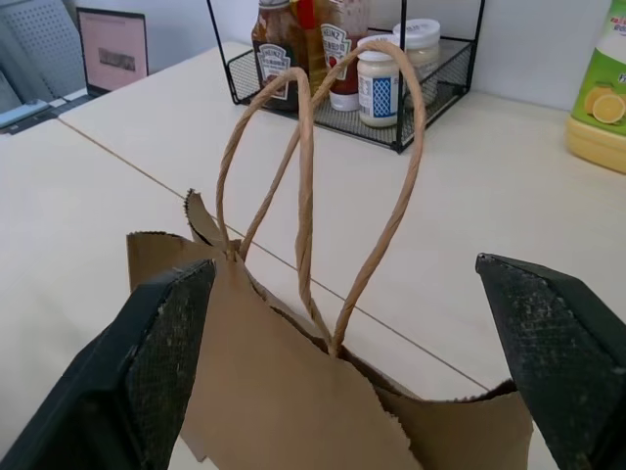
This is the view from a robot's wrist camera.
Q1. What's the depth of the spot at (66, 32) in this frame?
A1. 1320mm.

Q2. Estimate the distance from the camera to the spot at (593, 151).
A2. 392mm.

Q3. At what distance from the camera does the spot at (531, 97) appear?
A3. 498mm.

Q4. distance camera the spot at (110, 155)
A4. 543mm.

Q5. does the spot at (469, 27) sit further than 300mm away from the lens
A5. Yes.

